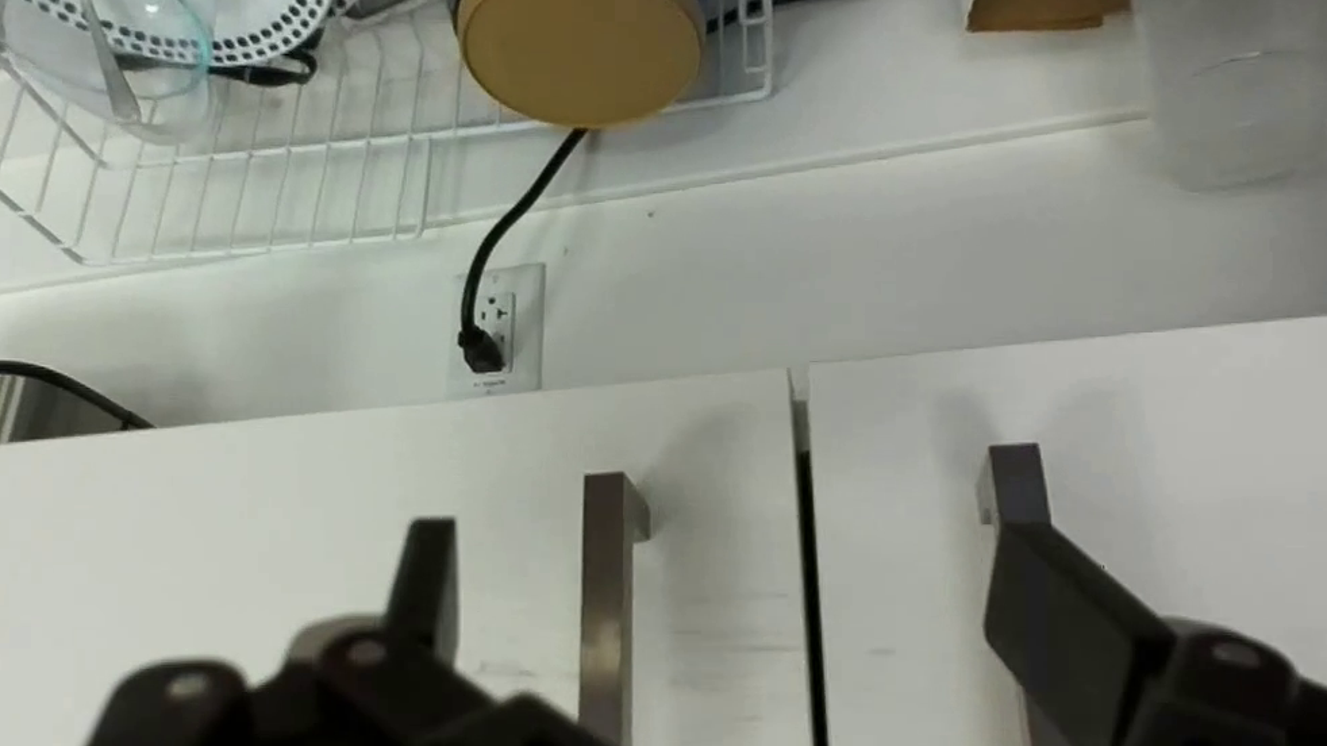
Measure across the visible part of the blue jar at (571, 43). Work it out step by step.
True size ≈ 15.0 cm
Opposite edges: (460, 43), (703, 43)
Apparent size = 703 - 460 = 243 px
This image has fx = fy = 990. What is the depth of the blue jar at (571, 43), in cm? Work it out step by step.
Depth = focal length × true size / apparent size = 990 × 15.0 / 243 = 61.1 cm
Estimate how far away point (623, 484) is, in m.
0.293
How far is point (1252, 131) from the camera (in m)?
0.561
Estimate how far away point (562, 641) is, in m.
0.308
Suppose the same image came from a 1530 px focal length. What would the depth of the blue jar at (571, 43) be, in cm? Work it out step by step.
Depth = focal length × true size / apparent size = 1530 × 15.0 / 243 = 94.4 cm
